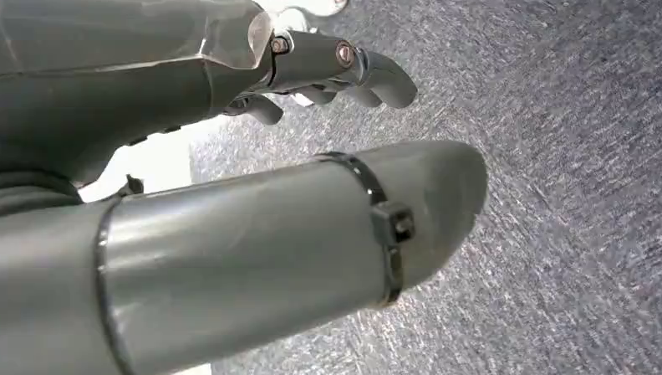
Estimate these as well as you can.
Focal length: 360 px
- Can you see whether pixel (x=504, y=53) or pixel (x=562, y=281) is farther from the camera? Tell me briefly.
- Pixel (x=504, y=53) is further.
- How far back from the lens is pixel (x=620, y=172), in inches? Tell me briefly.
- Looks like 20.4 inches.
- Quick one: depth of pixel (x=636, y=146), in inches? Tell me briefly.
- 20.2 inches from the camera.
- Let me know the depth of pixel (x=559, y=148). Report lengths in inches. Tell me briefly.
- Approximately 23.0 inches.
